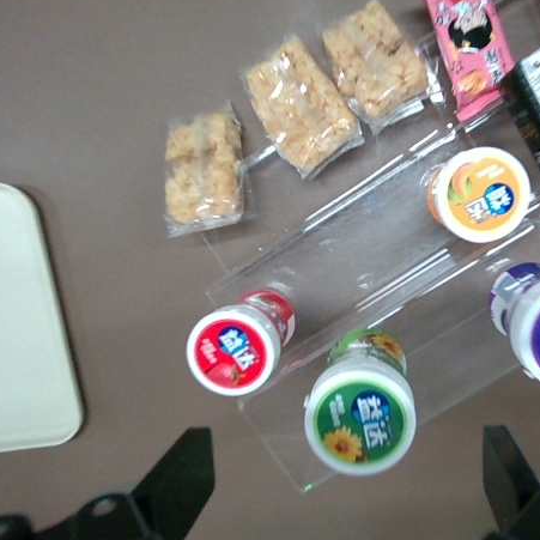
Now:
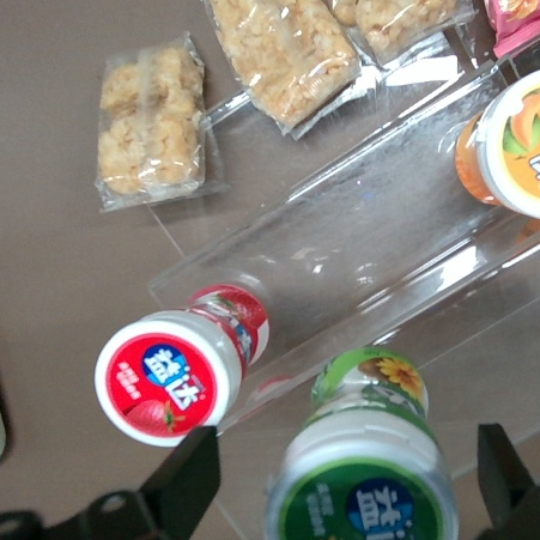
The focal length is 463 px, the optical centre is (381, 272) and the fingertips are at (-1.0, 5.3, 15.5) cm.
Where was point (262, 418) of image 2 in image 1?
[293, 379]
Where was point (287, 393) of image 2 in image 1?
[309, 363]
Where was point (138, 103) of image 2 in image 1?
[194, 156]
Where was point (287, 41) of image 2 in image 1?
[305, 109]
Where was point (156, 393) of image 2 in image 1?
[226, 359]
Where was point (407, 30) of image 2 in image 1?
[393, 102]
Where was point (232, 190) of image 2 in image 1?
[263, 218]
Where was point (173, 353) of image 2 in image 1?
[238, 332]
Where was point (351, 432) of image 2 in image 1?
[354, 367]
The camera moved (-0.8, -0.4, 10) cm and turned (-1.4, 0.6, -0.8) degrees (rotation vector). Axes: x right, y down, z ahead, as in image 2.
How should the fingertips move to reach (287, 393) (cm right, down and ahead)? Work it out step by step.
In image 1: (309, 363)
Lens distortion: small
Corrected for the turn = (309, 363) rotated by (1.4, -0.6, 0.8) degrees = (303, 350)
Disparity in y = 350 - 393 = -43 px
Pixels from centre = 350 - 272 = 78 px
Depth = (focal length × move down - pixels from centre × move ahead) / disparity = (463 × (-0.4) - 78 × 10) / (-43) = (-185.2 - 780) / (-43) = -965.2 / (-43) = 22.4 cm
Right of the camera = (x - centre x) × depth / focal length = (287 - 381) × 22.4 / 463 = -4.5 cm
Down from the camera = (y - centre y) × depth / focal length = (393 - 272) × 22.4 / 463 = 5.9 cm
From the fingertips = (right, down, depth) - fingertips = (-4.5, 5.9, 22.4) - (-1.0, 5.3, 15.5) = (-3.5, 0.6, 6.9) cm
Between the fingers? no
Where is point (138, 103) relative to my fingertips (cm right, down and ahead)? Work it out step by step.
In image 1: (194, 156)
Lens distortion: small
Corrected for the turn = (194, 156) rotated by (1.4, -0.6, 0.8) degrees = (189, 141)
Disparity in x = 189 - 138 = 51 px
Pixels from centre = 189 - 381 = -192 px
Depth = (focal length × move right - pixels from centre × move ahead) / disparity = (463 × (-0.8) - (-192) × 10) / 51 = (-370.4 - (-1920)) / 51 = 1549.6 / 51 = 30.4 cm
Right of the camera ≈ -16.1 cm
Down from the camera ≈ -11.2 cm
From the fingertips = (right, down, depth) - fingertips = (-16.1, -11.2, 30.4) - (-1.0, 5.3, 15.5) = (-15.1, -16.5, 14.9) cm
Between the fingers? no
